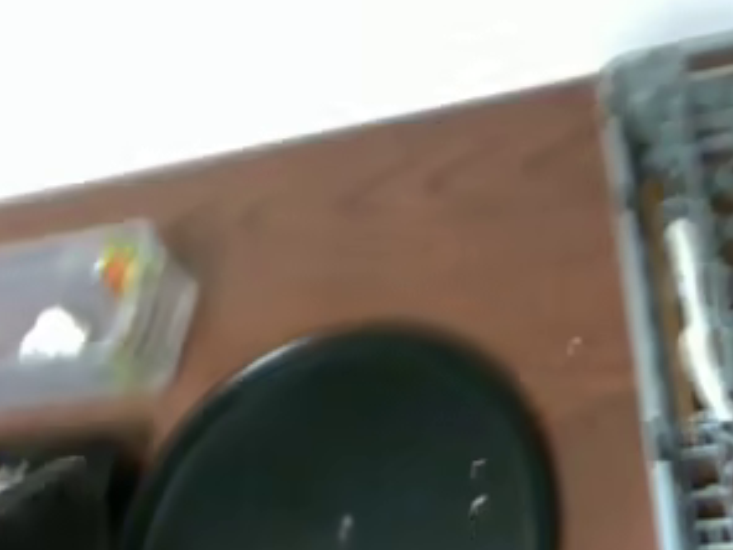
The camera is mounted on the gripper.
The distance between the camera and the spot at (521, 43) comes out to 75 centimetres.
The distance between the camera and the spot at (300, 476) comes out to 68 centimetres.
The distance between the camera and the spot at (486, 135) comes out to 80 centimetres.
The distance between the camera and the spot at (494, 301) comes out to 70 centimetres.
The distance between the camera and the spot at (194, 234) comes out to 90 centimetres.
The distance between the camera and the spot at (293, 310) comes out to 79 centimetres.
The 3D distance between the spot at (300, 476) and the spot at (521, 43) comes to 44 centimetres.
